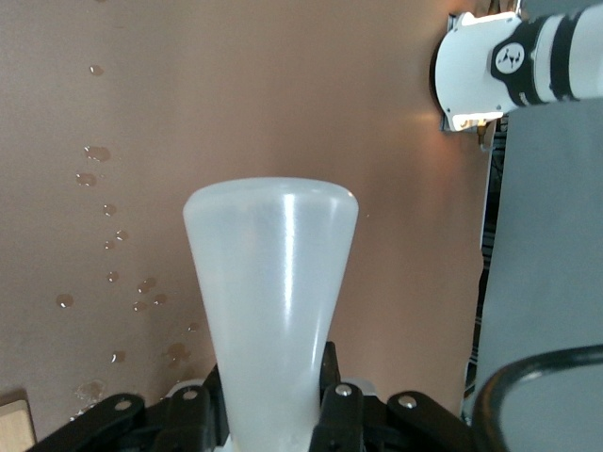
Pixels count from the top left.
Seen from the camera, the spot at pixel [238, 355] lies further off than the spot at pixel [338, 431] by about 4 cm.
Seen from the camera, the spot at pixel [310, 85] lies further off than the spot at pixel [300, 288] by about 32 cm.
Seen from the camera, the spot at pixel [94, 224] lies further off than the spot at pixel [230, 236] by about 20 cm.
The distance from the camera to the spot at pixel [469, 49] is 55 cm.
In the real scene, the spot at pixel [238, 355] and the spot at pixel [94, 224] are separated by 26 cm, point to point.
